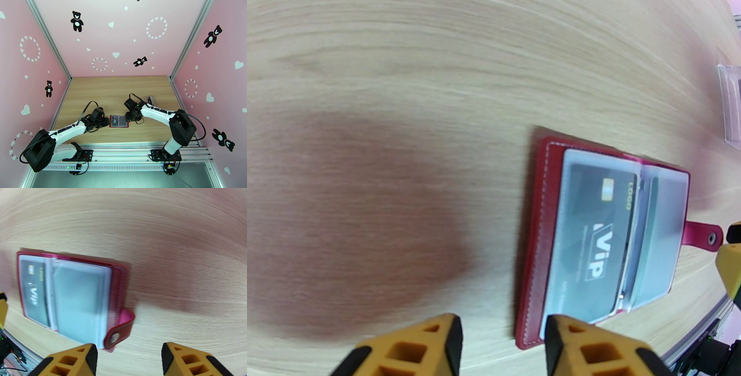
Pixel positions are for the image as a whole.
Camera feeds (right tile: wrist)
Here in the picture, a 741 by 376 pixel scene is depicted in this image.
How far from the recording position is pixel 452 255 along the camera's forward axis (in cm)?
10.8

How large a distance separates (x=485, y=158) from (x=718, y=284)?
434 millimetres

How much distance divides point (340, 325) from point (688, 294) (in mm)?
314

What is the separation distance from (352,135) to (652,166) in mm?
160

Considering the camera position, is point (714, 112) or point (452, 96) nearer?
point (452, 96)

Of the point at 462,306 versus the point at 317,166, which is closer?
the point at 317,166

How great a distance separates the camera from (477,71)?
0.10 meters

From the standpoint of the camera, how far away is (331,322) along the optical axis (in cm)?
8.7

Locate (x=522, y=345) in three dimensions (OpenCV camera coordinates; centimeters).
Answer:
(1.4, 7.8, 11.9)

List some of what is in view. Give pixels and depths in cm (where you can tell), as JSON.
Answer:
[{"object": "clear plastic box", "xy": [739, 104]}, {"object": "card holder", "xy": [542, 248], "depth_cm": 11.7}]

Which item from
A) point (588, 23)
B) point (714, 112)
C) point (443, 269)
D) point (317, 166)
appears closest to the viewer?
point (317, 166)

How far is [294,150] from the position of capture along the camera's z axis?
0.08 meters

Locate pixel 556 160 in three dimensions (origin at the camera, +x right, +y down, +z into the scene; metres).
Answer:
(0.027, -0.012, 0.116)

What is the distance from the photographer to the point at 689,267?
0.695ft

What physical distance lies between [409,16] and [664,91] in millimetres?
178

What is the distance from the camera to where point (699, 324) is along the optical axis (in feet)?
0.91

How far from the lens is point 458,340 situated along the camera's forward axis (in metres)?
0.09

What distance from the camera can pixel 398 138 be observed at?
9.5cm
